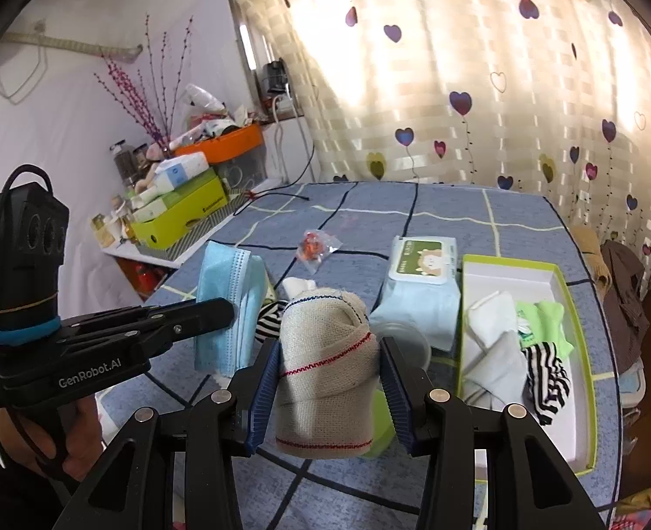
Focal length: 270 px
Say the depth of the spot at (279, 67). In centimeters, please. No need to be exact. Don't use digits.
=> seventy centimetres
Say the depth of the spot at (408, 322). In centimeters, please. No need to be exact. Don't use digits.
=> twenty-six centimetres
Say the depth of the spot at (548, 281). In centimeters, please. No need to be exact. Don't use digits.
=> twenty-nine centimetres
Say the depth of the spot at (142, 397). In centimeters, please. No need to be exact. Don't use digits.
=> twenty-eight centimetres
